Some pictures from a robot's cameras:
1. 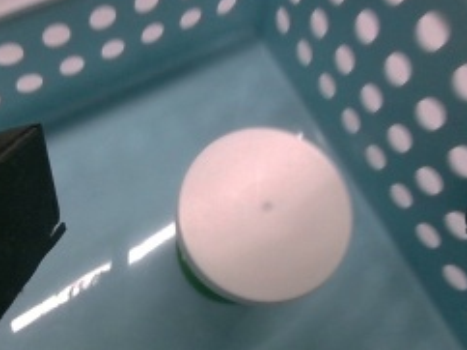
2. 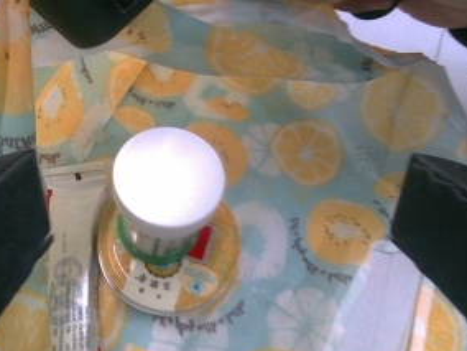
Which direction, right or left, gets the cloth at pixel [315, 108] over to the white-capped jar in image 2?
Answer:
Left
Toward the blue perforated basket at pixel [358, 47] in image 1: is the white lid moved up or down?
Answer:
Up
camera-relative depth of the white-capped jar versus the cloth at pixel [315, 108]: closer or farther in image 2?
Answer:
Closer
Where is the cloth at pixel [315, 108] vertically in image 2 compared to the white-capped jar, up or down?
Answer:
Up
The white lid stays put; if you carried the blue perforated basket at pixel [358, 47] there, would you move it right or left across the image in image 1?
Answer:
Left
